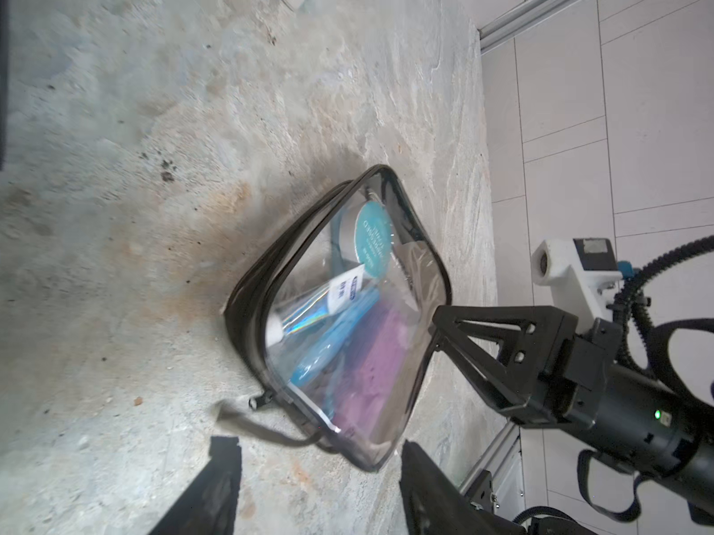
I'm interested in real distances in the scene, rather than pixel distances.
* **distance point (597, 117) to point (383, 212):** 578 millimeters.
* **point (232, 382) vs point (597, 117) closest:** Point (232, 382).
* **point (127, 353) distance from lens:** 127 millimeters.
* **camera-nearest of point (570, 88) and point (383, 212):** Point (383, 212).
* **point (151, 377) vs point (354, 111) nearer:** Point (151, 377).
